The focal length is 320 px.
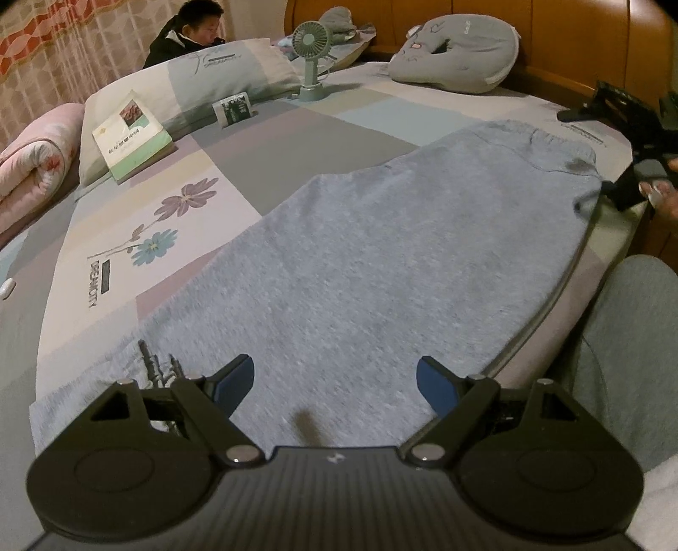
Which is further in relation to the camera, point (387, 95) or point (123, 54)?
point (123, 54)

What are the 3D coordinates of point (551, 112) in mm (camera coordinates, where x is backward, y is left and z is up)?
(-477, -462, 369)

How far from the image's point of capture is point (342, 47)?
0.889 m

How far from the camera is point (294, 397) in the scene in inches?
7.64

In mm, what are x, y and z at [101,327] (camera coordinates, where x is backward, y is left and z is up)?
(-273, 258, -47)

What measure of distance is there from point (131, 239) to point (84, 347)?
0.190m

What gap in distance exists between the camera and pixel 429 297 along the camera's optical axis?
0.227 m

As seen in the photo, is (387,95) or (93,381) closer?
(93,381)

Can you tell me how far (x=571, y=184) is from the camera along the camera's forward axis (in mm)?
274

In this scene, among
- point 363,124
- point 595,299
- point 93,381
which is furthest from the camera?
point 363,124

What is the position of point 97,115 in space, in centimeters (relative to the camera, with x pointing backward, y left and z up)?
(-59.2, 66.4, 47.4)

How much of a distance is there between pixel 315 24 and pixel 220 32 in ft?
6.477

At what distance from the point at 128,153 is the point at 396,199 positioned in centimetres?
65.0

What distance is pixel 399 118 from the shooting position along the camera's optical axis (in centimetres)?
49.8

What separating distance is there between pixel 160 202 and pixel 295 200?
271 mm

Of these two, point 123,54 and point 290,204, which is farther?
point 123,54

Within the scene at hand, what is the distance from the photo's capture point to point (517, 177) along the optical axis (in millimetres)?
303

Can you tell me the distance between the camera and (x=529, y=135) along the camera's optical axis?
0.334 meters

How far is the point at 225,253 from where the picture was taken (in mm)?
287

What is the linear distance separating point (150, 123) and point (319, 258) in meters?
0.655

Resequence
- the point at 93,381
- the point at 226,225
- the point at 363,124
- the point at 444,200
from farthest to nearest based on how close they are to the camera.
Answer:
the point at 363,124, the point at 226,225, the point at 444,200, the point at 93,381

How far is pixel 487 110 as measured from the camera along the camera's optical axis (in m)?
0.489

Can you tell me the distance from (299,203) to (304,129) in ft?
0.915
